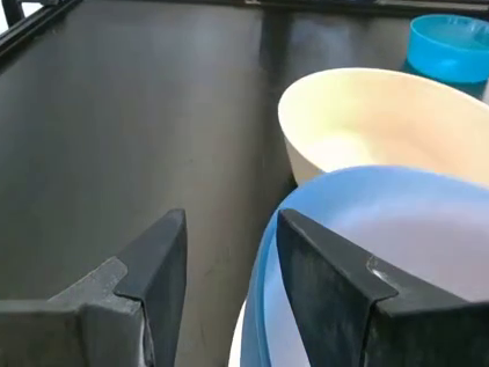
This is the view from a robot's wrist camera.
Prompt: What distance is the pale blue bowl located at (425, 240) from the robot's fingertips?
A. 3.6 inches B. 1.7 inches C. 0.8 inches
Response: A

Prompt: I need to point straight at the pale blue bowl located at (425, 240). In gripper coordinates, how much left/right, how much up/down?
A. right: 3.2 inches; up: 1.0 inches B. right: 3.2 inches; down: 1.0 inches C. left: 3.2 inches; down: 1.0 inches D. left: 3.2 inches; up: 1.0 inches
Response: B

